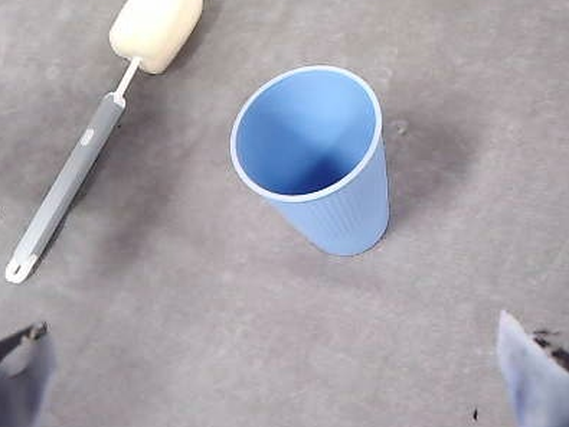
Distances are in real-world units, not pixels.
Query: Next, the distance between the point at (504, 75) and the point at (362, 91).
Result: 15.2 centimetres
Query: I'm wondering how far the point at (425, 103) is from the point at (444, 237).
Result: 10.2 centimetres
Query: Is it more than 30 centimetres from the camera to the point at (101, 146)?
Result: Yes
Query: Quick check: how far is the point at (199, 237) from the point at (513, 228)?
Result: 20.9 centimetres
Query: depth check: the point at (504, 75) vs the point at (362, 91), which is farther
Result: The point at (504, 75)
